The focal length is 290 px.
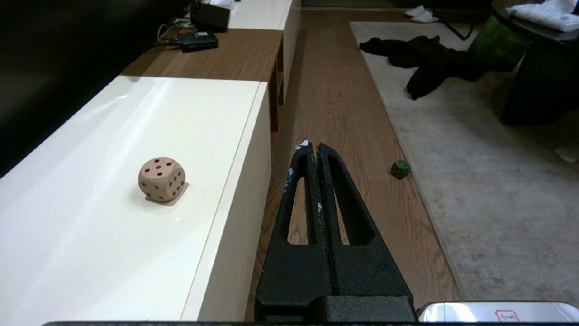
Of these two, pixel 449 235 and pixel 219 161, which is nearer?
pixel 219 161

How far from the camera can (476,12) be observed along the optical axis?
2354 mm

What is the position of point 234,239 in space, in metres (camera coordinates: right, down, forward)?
(-0.075, 0.109, 0.455)

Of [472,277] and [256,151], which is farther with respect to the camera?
[472,277]

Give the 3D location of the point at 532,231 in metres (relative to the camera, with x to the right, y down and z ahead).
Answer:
(0.735, 0.184, 0.853)

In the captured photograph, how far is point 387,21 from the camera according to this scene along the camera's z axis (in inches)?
88.77

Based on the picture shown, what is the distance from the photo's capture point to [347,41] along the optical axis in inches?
77.15

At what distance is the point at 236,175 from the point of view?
458 millimetres

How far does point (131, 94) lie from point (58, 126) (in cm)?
14.7

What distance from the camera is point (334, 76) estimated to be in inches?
62.82

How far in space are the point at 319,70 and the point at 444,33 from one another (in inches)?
43.96

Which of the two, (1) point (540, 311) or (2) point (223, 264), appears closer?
(2) point (223, 264)

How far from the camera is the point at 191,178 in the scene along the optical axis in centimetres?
44.8

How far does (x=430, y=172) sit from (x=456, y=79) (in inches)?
31.66

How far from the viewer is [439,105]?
1.36 meters

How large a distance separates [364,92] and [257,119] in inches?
41.01

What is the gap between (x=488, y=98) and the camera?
1399 mm

